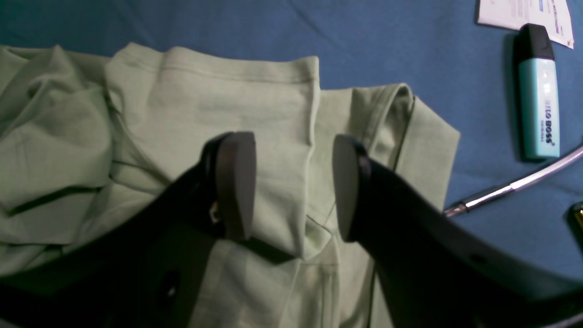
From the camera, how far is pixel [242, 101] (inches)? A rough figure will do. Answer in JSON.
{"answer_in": 8}

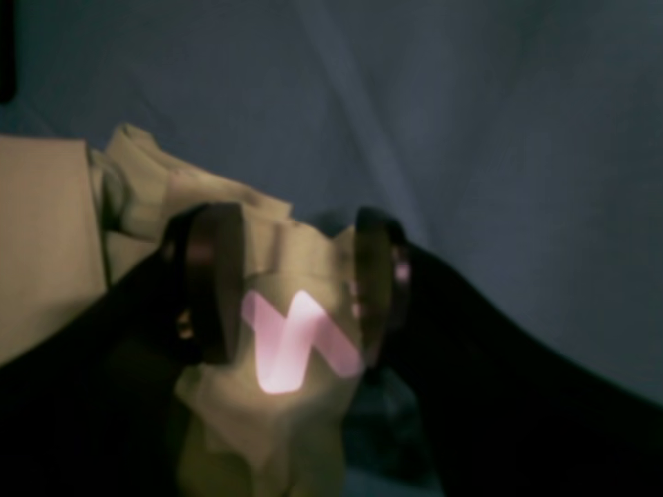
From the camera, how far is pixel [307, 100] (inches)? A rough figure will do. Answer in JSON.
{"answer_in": 6}

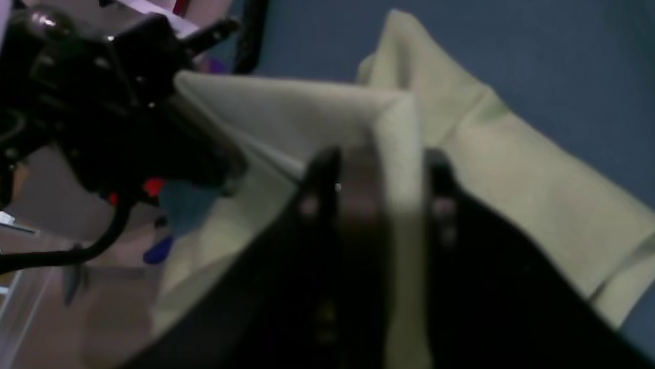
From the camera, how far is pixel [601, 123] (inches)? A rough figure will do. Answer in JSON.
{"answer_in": 7}

